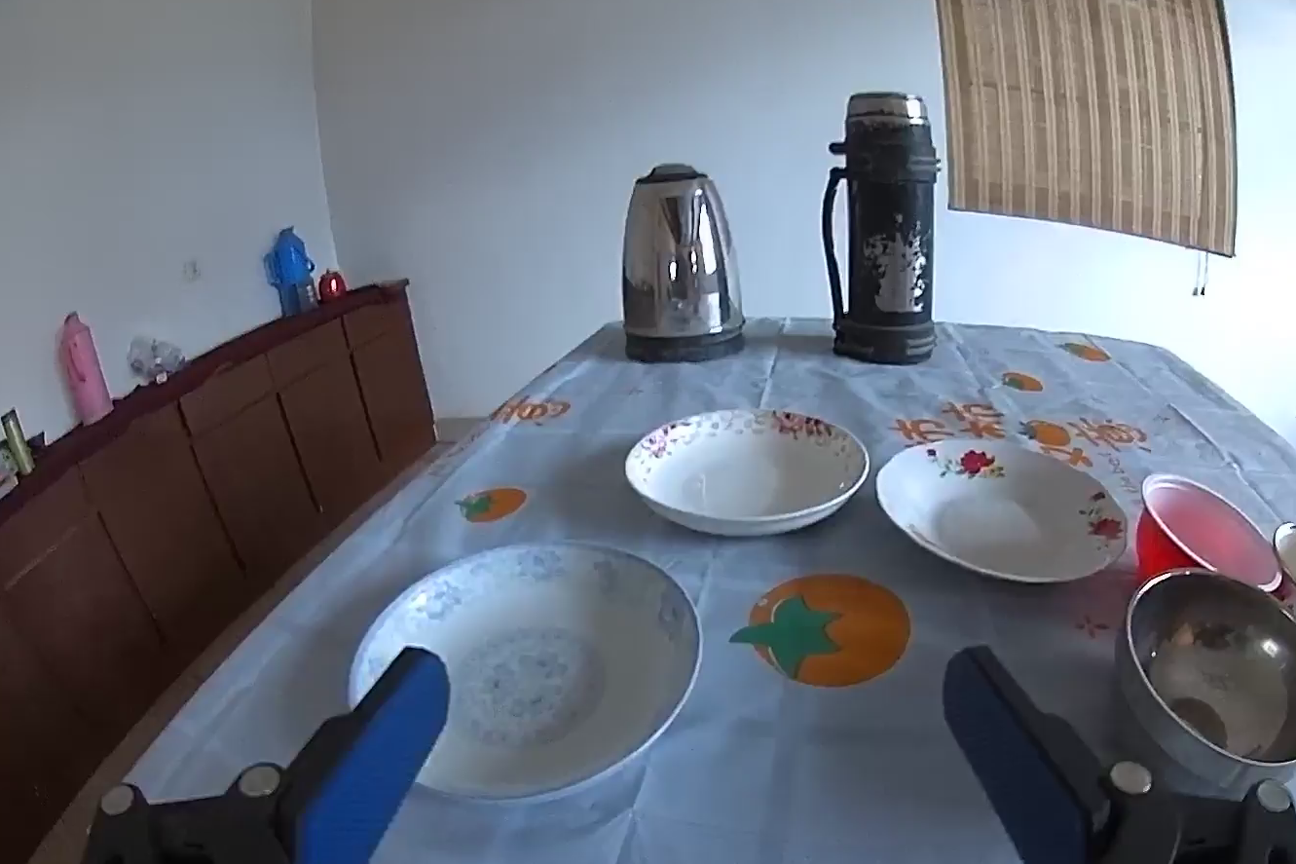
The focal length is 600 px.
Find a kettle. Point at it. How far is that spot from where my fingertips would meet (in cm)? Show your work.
Where the fingertips would meet: pixel (692, 637), depth ~ 13.1 cm
Kettle: pixel (681, 266), depth ~ 69.6 cm
Forward = object depth - fingertip depth = 69.6 - 13.1 = 56.5 cm
Right of the fingertips ~ -1.6 cm
Down from the fingertips ~ -29.9 cm
Straight-line distance = sqrt(forward**2 + right**2 + down**2) = sqrt(56.5**2 + (-1.6)**2 + (-29.9)**2) = 63.9 cm
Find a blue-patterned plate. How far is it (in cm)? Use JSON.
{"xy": [567, 649], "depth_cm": 30.2}
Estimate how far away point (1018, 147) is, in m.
1.522
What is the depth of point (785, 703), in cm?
26.7
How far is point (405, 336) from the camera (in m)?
2.329
